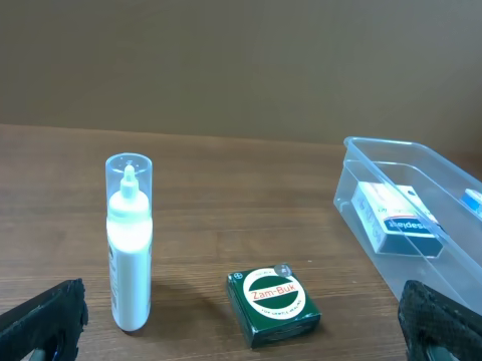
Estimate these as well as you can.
The lateral and vertical move bringing the gripper in line with the dark green Zam-Buk ointment box seen at (x=274, y=306) is 2.5 cm right and 14.3 cm down.
I need to move sideways to line up with the white calamine lotion bottle seen at (x=129, y=165), and the move is 7.3 cm left.
Projected onto the approach axis, the distance from the fingertips to the white calamine lotion bottle seen at (x=129, y=165) comes to 11.9 cm.
Looking down the gripper's axis, the fingertips are behind the dark green Zam-Buk ointment box seen at (x=274, y=306) by 12.9 cm.
